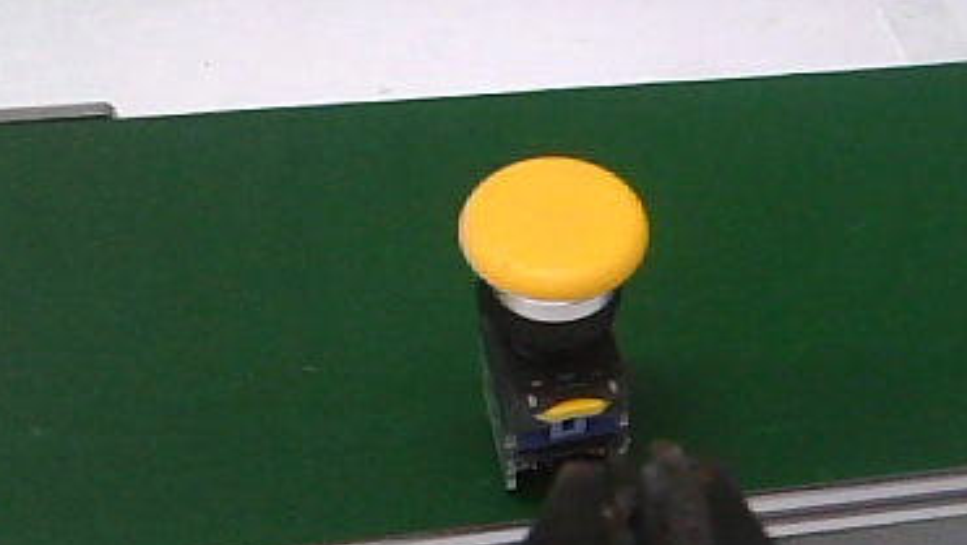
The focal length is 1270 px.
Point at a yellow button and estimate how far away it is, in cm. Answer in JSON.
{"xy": [551, 230], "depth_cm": 26.2}
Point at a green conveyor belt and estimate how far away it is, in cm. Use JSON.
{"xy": [105, 342], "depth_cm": 32.2}
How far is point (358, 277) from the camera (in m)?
0.34
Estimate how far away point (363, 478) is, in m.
0.30
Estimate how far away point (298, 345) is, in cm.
32.5
